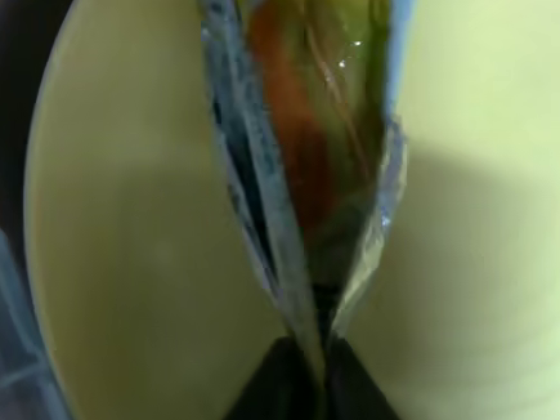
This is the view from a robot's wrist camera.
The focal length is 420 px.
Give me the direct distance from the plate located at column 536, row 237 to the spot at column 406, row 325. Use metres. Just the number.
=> 0.037
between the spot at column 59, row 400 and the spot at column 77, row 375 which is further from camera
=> spot at column 59, row 400
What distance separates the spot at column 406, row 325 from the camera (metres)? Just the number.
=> 0.099
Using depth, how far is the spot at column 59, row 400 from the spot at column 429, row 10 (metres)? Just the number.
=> 0.134
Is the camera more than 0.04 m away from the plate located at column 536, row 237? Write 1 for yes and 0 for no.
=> 1
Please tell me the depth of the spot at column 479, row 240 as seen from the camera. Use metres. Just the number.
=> 0.097
